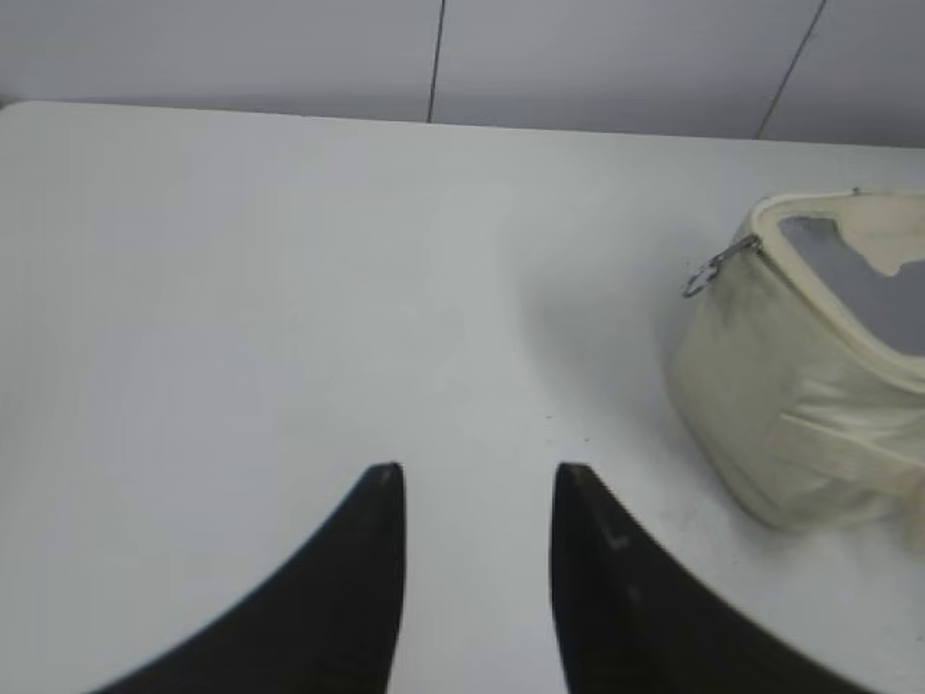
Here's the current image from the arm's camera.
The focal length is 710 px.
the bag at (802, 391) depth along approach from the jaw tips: 24 cm
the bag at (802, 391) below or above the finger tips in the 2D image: above
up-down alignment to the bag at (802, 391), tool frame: down 9 cm
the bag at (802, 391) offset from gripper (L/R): right 17 cm
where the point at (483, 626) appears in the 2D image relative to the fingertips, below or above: below
